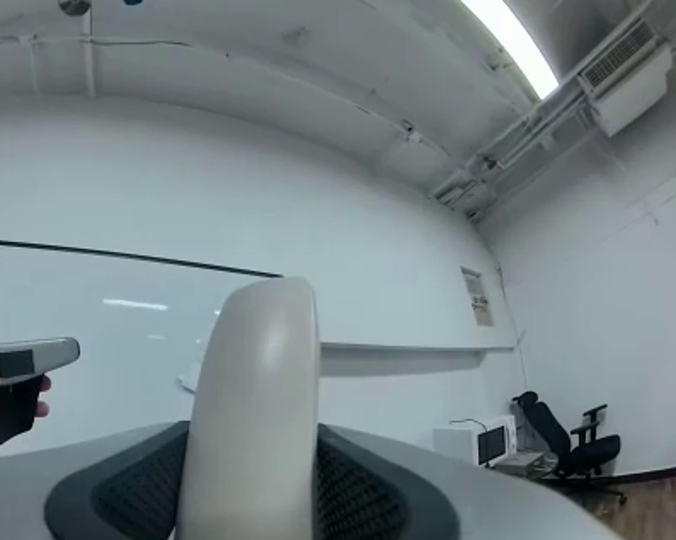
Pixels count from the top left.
I need to know which of the spot at pixel x=314, y=433 and the spot at pixel x=271, y=181 is farther from the camera.
Options: the spot at pixel x=314, y=433 | the spot at pixel x=271, y=181
the spot at pixel x=271, y=181
distance camera the spot at pixel x=475, y=389
Options: 4.50 m | 9.68 m | 2.09 m
2.09 m
What's the straight distance from the spot at pixel x=271, y=181 over to the spot at pixel x=404, y=94?
Options: 5.18 m | 9.76 m | 2.75 m | 1.46 m
1.46 m
Depth ordering question: the spot at pixel x=450, y=149 in front of the spot at pixel x=283, y=375 relative to the camera?
Options: Yes | No
No
From the camera, how far is the spot at pixel x=366, y=174?
Options: 0.66 m | 4.32 m | 2.31 m | 1.24 m
2.31 m
Compute the depth of the spot at pixel x=404, y=94 in camera coordinates.
Options: 2.10 m | 0.82 m | 1.31 m
2.10 m
